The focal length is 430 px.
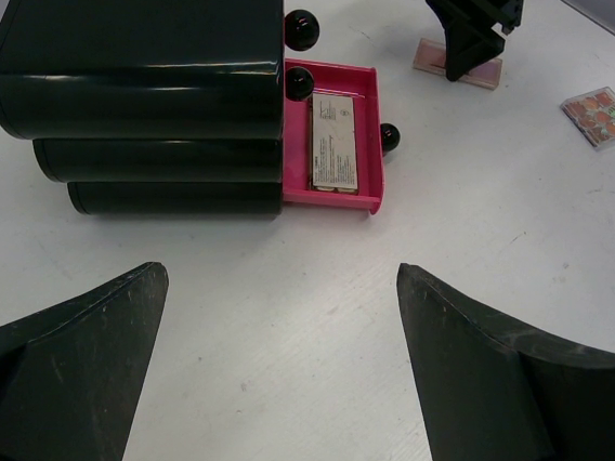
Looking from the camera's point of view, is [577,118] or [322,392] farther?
[577,118]

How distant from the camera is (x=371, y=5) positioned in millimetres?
577

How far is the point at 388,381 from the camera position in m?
0.367

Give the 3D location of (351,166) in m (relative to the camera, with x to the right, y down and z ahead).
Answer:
(0.044, -0.066, 0.435)

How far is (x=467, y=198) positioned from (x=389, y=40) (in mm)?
242

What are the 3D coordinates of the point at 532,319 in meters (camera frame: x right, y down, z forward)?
(0.208, 0.083, 0.397)

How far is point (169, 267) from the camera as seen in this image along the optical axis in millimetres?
400

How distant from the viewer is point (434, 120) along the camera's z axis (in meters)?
0.494

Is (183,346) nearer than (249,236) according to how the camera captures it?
Yes

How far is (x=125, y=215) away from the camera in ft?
1.377

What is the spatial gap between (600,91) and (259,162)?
1.482ft

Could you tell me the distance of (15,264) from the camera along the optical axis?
0.392 metres

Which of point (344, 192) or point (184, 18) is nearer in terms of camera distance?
point (184, 18)

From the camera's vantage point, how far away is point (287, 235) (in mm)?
421

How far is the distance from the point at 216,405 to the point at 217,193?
0.180 metres

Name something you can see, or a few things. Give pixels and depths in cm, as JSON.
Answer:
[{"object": "slim tan-and-silver case", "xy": [335, 141], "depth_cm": 44.6}, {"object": "black box", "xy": [141, 58], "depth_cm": 26.9}]

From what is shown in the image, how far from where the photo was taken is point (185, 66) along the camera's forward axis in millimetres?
269

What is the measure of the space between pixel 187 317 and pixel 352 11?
452 millimetres
